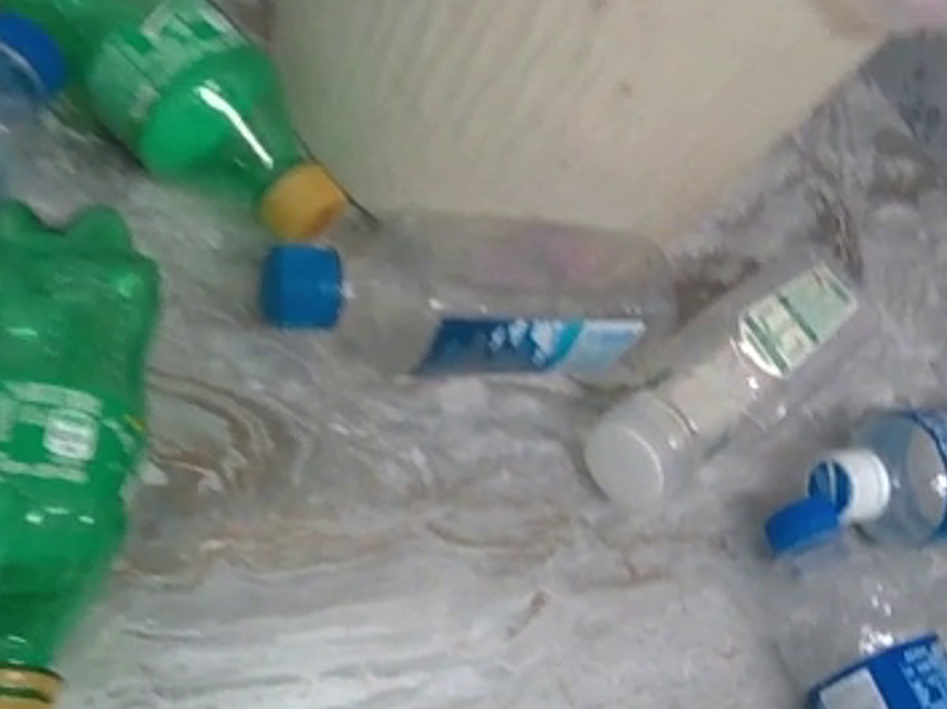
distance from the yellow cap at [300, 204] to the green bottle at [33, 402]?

135 mm

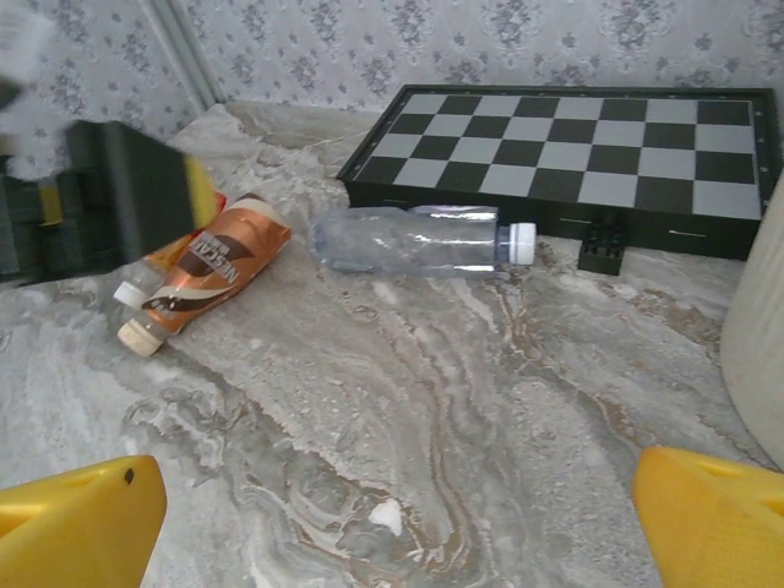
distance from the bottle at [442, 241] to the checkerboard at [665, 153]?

202 mm

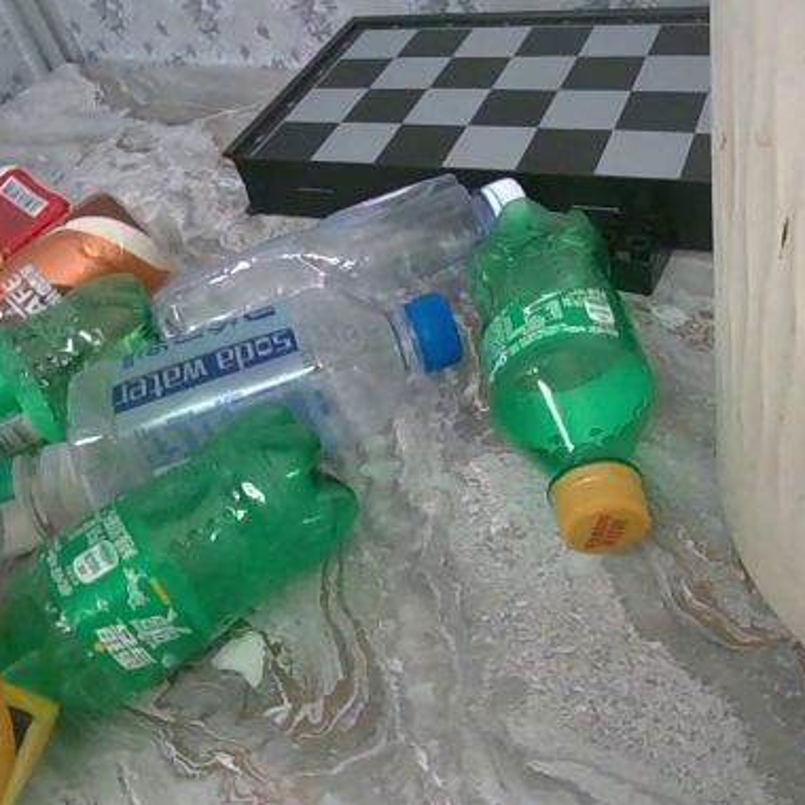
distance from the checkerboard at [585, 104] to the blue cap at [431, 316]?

176 mm

